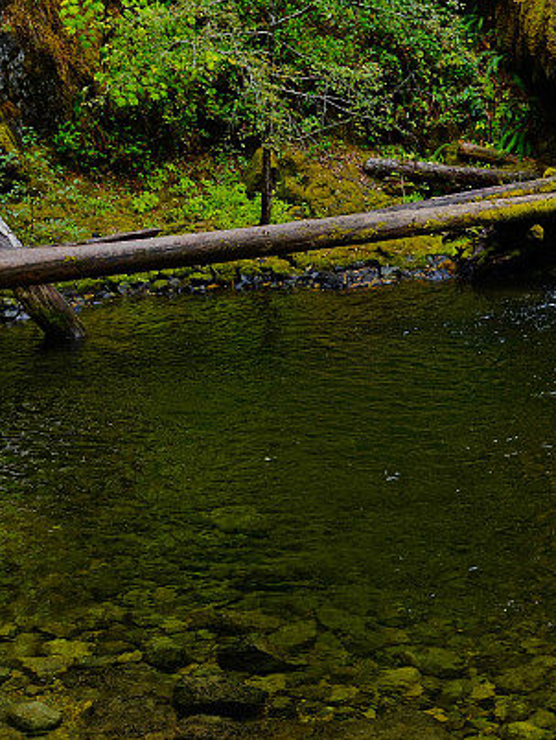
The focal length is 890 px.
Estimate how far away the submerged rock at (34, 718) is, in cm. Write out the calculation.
Edges: (6, 718), (63, 718)
True span ≈ 24.0 cm
Span in the image = 63 - 6 = 57 px
Depth = focal length · true span / span in the image = 890 · 24.0 / 57 = 374.7 cm
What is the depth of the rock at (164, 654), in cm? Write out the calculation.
Edges: (143, 657), (190, 657)
True span ≈ 22.3 cm
Span in the image = 190 - 143 = 47 px
Depth = focal length · true span / span in the image = 890 · 22.3 / 47 = 422.3 cm
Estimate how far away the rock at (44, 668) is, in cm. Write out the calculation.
Edges: (20, 665), (69, 663)
True span ≈ 22.7 cm
Span in the image = √((69 - 20)² + (665 - 663)²) = 49 px
Depth = focal length · true span / span in the image = 890 · 22.7 / 49 = 412.3 cm
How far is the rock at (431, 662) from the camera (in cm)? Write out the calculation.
Edges: (405, 658), (464, 665)
True span ≈ 27.5 cm
Span in the image = √((464 - 405)² + (665 - 658)²) = 59 px
Depth = focal length · true span / span in the image = 890 · 27.5 / 59 = 414.8 cm
